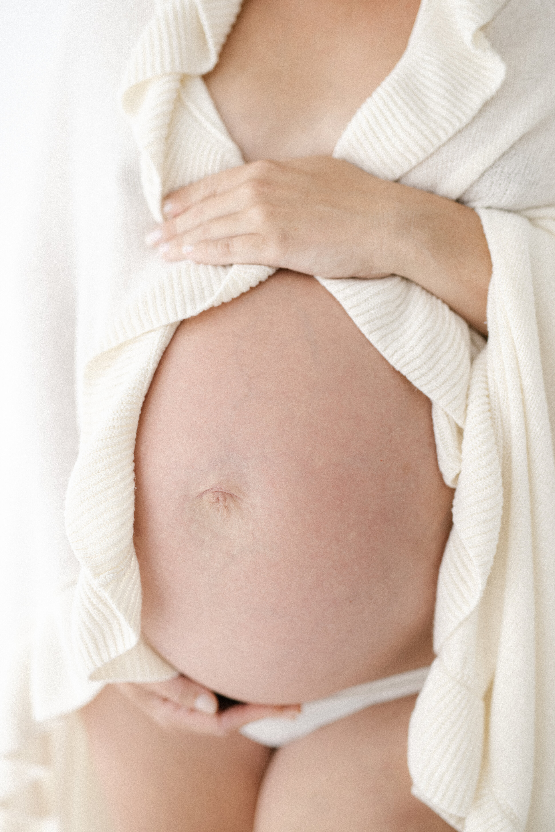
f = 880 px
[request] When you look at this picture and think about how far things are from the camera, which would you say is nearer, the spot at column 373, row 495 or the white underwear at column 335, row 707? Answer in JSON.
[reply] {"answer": "spot at column 373, row 495"}
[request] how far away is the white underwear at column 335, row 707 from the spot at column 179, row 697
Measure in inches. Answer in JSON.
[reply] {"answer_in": 4.8}
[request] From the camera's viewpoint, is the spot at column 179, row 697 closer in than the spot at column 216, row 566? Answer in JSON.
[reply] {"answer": false}
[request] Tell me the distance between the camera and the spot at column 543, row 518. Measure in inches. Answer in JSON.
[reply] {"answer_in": 22.2}
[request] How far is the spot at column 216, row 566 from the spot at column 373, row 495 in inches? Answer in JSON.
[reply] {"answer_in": 4.3}
